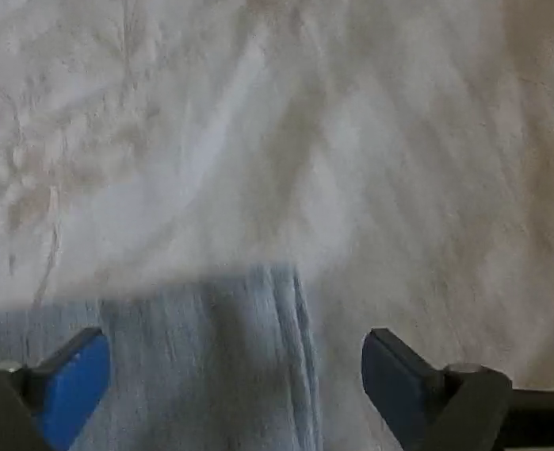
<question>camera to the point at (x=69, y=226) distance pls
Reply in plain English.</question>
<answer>The depth is 22.6 cm.</answer>
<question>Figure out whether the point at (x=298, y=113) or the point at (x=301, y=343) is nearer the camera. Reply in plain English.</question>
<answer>It looks like the point at (x=301, y=343) is nearer.</answer>
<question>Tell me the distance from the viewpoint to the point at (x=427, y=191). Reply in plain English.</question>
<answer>I'd estimate 18.7 cm.</answer>
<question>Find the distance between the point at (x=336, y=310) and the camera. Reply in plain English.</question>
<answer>18.5 cm.</answer>
